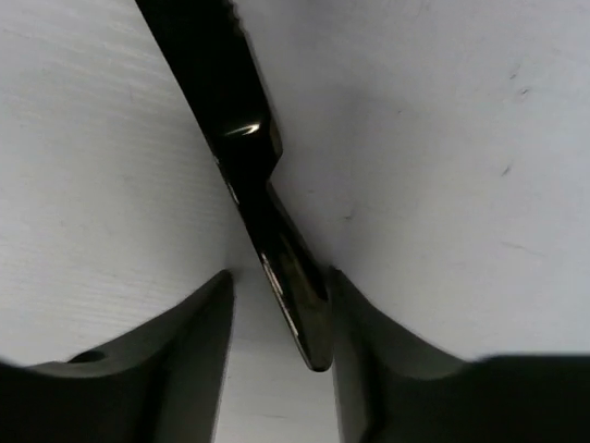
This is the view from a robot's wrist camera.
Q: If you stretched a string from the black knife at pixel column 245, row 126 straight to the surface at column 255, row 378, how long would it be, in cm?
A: 12.3 centimeters
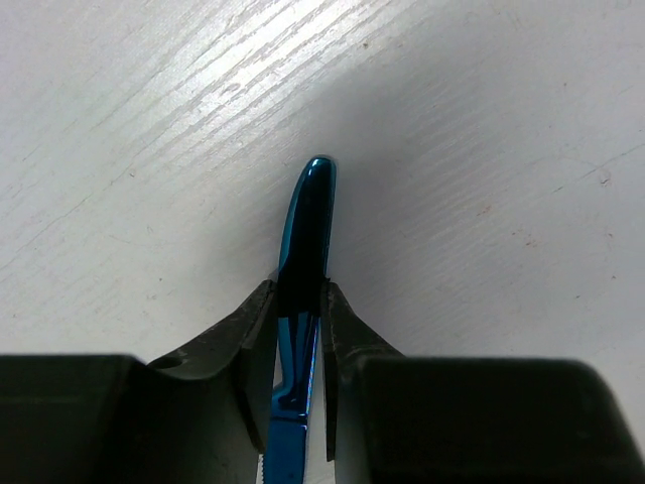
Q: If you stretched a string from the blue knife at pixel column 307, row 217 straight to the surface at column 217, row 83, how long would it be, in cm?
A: 5.2 centimeters
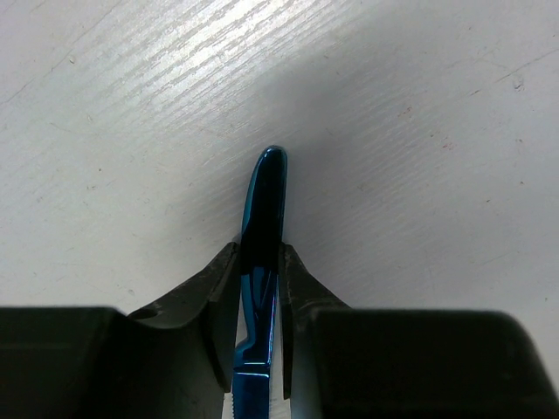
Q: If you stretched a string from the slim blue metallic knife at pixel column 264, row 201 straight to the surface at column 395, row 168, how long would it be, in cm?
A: 5.3 centimeters
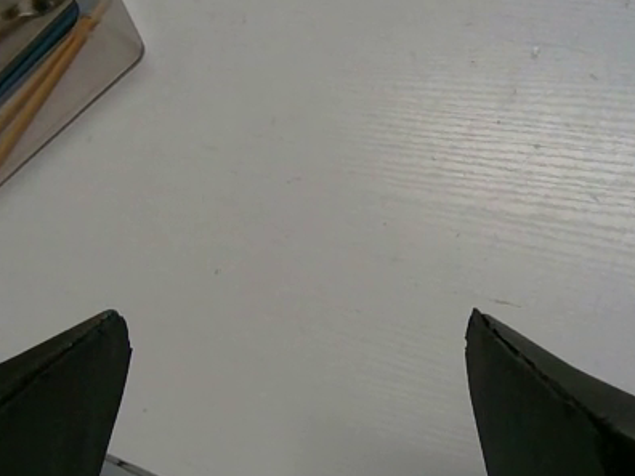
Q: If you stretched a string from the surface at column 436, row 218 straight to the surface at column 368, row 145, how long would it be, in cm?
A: 5.9 centimeters
